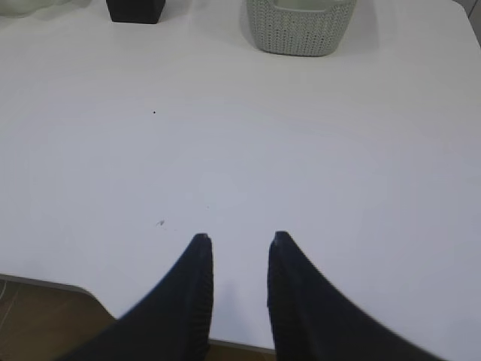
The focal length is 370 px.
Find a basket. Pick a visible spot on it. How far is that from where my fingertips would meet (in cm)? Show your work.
Where the fingertips would meet: pixel (238, 243), depth ≈ 12.1 cm
Basket: pixel (301, 27), depth ≈ 48.8 cm
Ahead = object depth - fingertip depth = 48.8 - 12.1 = 36.7 cm
Right of the fingertips ≈ 8.0 cm
Down from the fingertips ≈ -20.8 cm
Straight-line distance = √(ahead² + right² + down²) = √(36.7² + 8.0² + (-20.8)²) = 42.9 cm
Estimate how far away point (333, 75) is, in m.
0.510
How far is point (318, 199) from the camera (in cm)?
38.6
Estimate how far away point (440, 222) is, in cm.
37.1
